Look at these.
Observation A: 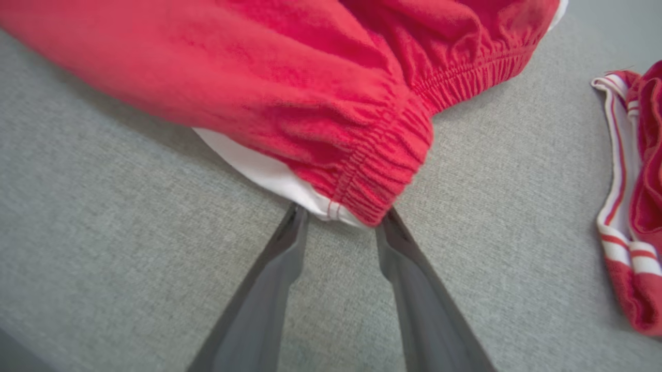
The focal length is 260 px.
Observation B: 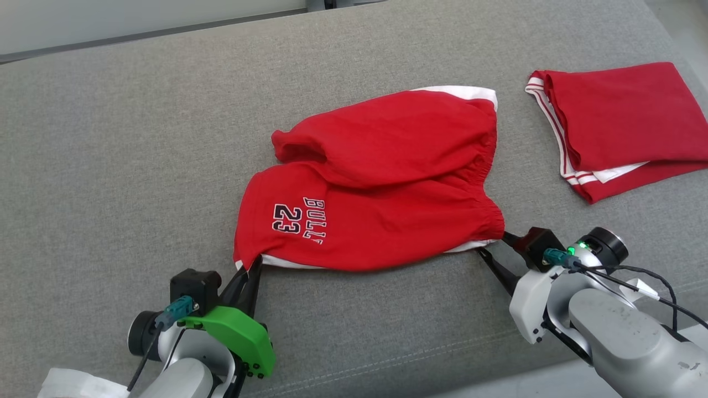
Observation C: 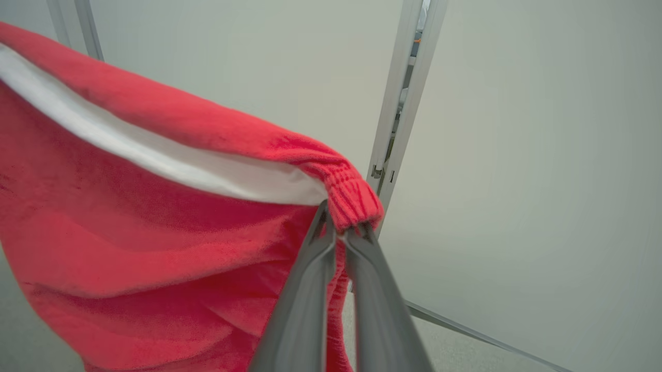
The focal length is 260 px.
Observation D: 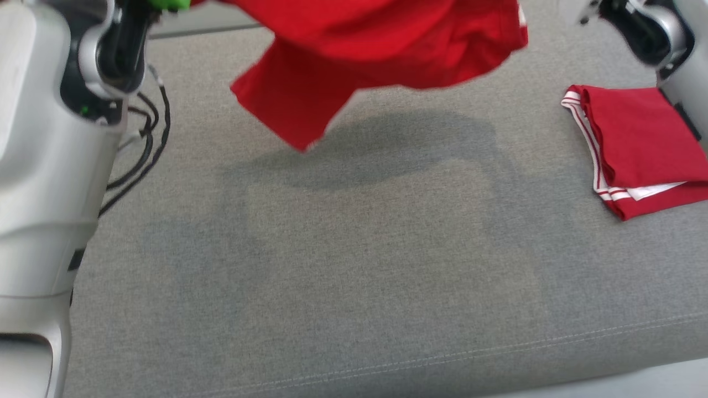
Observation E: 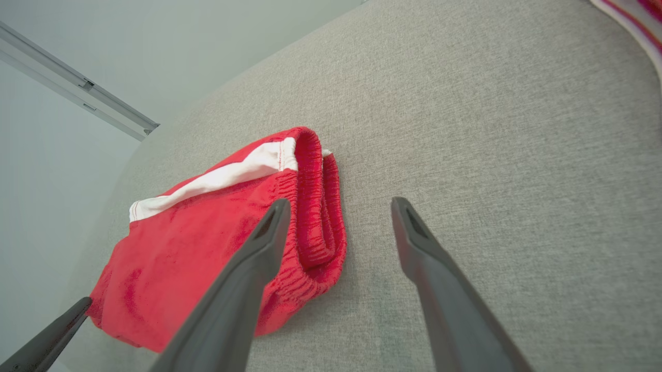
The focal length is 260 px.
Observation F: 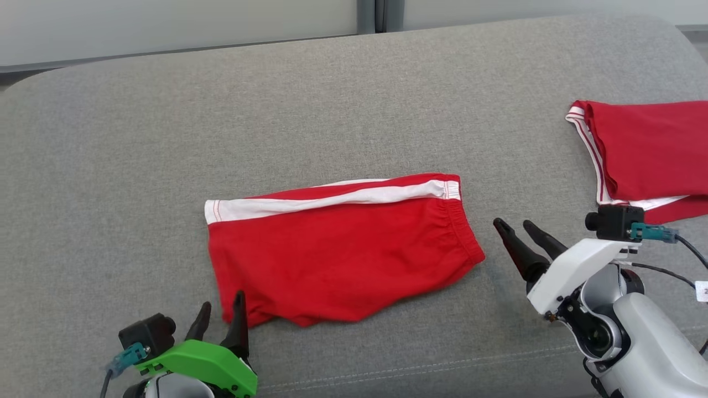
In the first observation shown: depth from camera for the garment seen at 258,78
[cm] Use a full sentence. The camera's distance to the garment seen at 258,78 comes out to 9.6 centimeters.
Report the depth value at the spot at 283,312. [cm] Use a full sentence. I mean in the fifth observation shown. The spot at 283,312 lies at roughly 15.4 centimeters from the camera.
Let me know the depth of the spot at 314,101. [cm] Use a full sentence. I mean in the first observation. Looking through the camera, the spot at 314,101 is about 8.9 centimeters away.
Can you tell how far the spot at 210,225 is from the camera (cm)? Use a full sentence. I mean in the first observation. The spot at 210,225 lies at roughly 10.6 centimeters from the camera.
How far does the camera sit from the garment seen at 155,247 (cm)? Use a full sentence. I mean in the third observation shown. The estimated depth of the garment seen at 155,247 from the camera is 17.0 centimeters.
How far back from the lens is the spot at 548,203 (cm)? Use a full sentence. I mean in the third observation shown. The depth of the spot at 548,203 is 43.7 centimeters.
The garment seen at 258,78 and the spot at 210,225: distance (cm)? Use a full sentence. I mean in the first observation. From the garment seen at 258,78 to the spot at 210,225 it is 6.2 centimeters.
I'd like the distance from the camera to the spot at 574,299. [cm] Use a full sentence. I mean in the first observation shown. Looking through the camera, the spot at 574,299 is about 11.4 centimeters away.
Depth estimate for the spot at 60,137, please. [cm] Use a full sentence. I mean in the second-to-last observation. The camera sees the spot at 60,137 at a depth of 76.9 centimeters.
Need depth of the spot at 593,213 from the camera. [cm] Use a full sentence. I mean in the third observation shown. The z-distance from the camera to the spot at 593,213 is 41.3 centimeters.
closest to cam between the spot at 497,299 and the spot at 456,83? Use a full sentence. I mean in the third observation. Of the spot at 497,299 and the spot at 456,83, nearest the camera position is the spot at 456,83.
